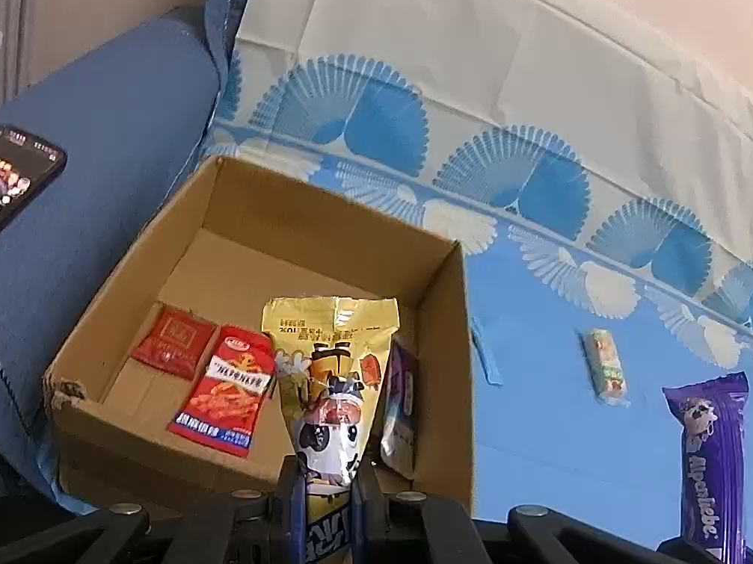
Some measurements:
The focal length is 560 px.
- In a copy of this image mirrored top-to-bottom, is the pale green snack bar to the right or left of the purple-edged packet at x=403, y=411?
= right
- If the pale green snack bar should be pushed toward the dark red sachet at x=175, y=336, do the fingers go on its left or right side in the camera image?
= right
- If the arm picks up the purple-edged packet at x=403, y=411 and sets it down on the dark red sachet at x=175, y=336, is its sideways motion in the image leftward?
= yes
- With the camera held level facing south, which way from centre lies the long purple candy bag at x=713, y=470, west or east?
= west
